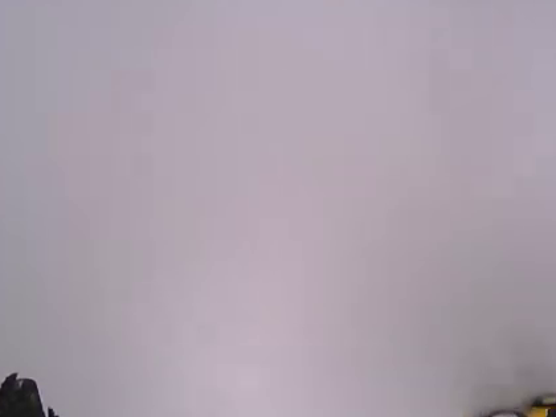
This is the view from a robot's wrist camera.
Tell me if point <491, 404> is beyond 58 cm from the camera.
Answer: No.
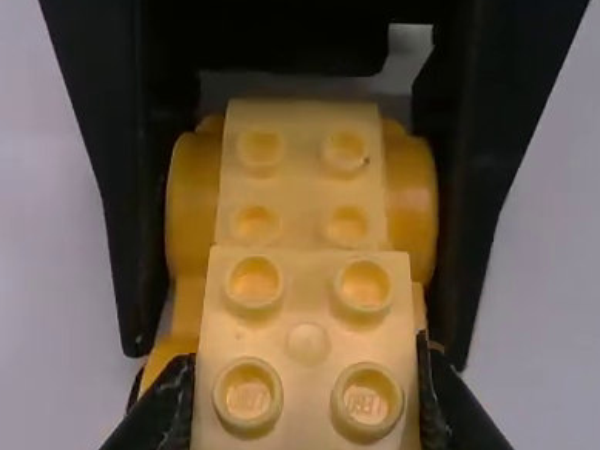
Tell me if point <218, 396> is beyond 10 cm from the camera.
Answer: No.
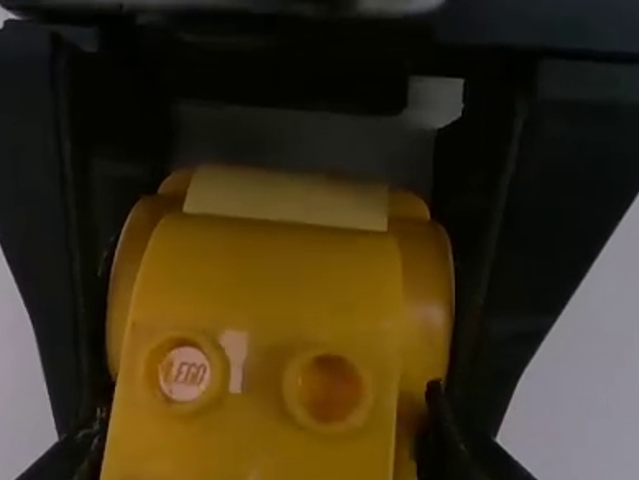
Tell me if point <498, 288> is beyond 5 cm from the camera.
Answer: Yes.
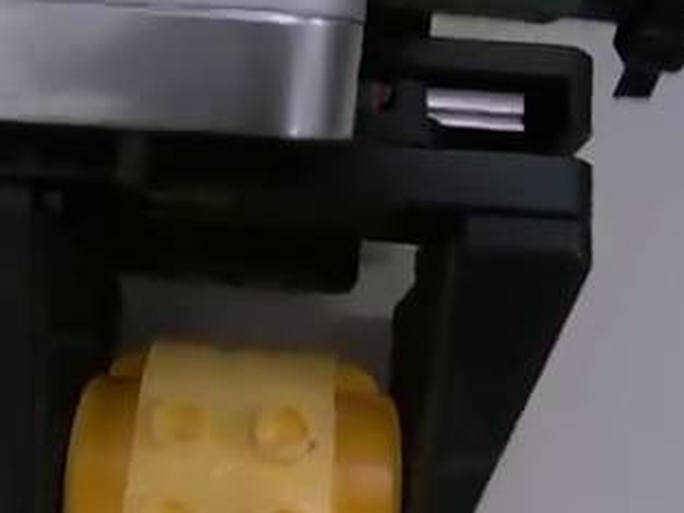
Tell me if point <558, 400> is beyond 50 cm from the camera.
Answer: No.
